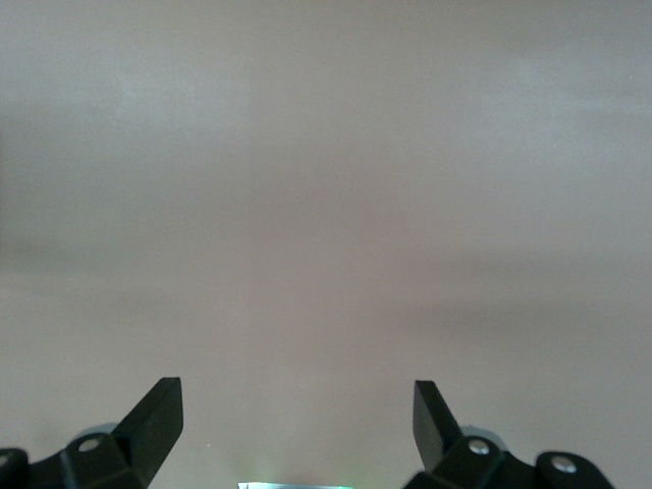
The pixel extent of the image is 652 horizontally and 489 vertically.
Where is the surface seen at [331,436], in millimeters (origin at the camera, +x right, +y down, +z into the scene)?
(5, 309, 636)

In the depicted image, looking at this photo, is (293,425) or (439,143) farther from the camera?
(293,425)

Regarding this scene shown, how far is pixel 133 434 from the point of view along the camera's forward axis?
113mm

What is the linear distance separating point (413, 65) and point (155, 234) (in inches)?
16.89

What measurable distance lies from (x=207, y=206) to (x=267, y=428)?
36.6cm

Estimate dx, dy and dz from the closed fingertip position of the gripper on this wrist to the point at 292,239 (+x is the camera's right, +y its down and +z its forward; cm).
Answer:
(-4.1, -6.9, 40.6)

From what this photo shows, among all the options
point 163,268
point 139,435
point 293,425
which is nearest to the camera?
point 139,435

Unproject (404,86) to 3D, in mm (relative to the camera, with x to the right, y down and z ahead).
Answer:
(102, -214, 526)

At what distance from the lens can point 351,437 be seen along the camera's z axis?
636 millimetres

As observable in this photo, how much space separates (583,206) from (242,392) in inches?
22.81

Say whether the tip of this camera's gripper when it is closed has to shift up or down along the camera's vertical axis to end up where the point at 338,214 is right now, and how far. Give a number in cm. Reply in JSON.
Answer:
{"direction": "up", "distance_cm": 10.5}

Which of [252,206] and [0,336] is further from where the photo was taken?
[0,336]

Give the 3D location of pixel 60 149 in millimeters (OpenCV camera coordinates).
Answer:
(-374, -135, 545)

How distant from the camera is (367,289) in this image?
0.585 metres

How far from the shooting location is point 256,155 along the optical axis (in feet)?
1.791

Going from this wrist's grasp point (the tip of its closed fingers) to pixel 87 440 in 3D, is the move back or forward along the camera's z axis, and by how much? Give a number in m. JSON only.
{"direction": "back", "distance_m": 0.052}

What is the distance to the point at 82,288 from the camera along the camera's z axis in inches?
23.11

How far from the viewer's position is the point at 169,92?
20.83 inches

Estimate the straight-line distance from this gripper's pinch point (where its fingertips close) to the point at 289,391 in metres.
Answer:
0.489

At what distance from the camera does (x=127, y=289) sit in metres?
0.587

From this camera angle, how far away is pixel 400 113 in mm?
533

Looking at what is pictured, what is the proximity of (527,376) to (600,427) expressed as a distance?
0.154 metres

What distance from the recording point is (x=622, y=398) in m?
0.616

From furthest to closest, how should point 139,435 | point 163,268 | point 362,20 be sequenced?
point 163,268 → point 362,20 → point 139,435

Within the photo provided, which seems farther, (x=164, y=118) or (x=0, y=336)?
(x=0, y=336)

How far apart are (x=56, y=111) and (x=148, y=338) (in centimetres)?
34.7

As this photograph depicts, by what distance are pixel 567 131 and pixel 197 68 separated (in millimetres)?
511
